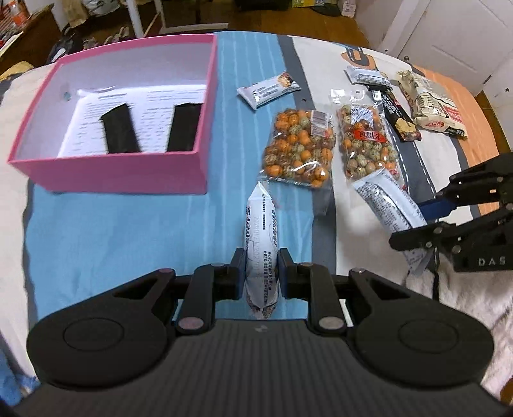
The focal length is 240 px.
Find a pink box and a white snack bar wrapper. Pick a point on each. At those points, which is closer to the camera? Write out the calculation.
Pink box: pixel (170, 60), depth ≈ 31.2 cm
White snack bar wrapper: pixel (260, 235), depth ≈ 15.3 cm
Compare the depths: 15.3 < 31.2
Closer: white snack bar wrapper
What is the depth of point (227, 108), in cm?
35.4
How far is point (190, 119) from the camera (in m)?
0.333
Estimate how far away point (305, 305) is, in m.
0.264
